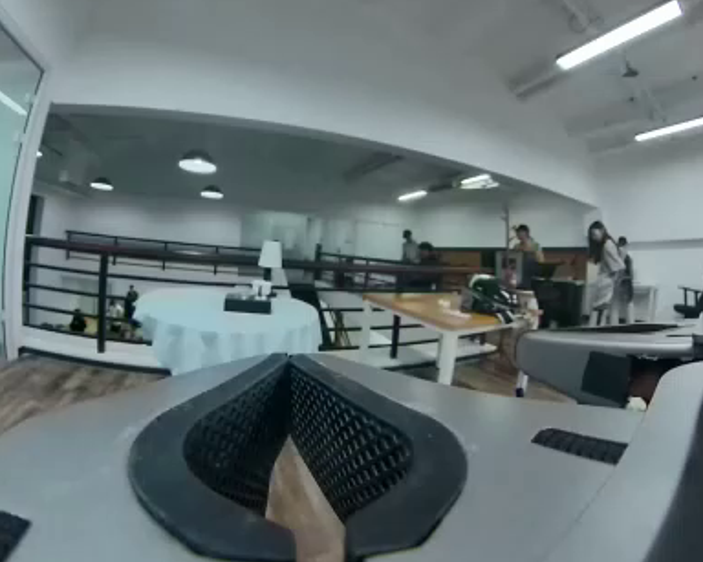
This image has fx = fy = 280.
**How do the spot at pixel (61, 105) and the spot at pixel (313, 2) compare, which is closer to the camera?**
The spot at pixel (61, 105).

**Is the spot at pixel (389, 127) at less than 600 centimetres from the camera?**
Yes.

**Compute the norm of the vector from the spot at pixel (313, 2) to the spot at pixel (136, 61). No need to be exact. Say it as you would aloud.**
One hundred eighty-seven centimetres.

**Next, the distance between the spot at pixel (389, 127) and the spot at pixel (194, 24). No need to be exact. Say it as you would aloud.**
Two hundred ten centimetres.

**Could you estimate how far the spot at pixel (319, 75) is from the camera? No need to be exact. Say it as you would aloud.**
Two hundred nine centimetres.

